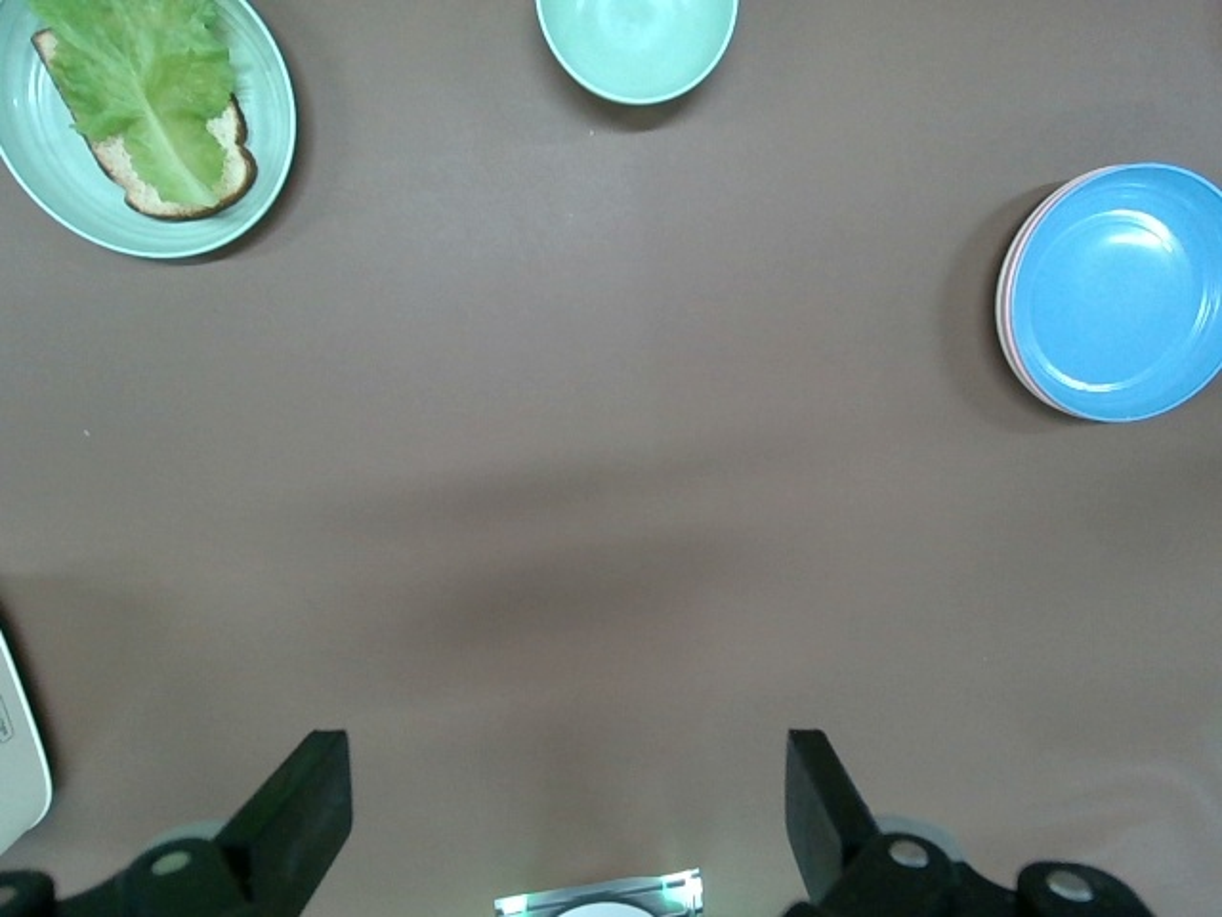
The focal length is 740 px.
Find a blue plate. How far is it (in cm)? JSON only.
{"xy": [1117, 276], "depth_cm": 59.6}
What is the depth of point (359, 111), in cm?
53.2
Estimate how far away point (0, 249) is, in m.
0.53
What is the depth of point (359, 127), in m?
0.53
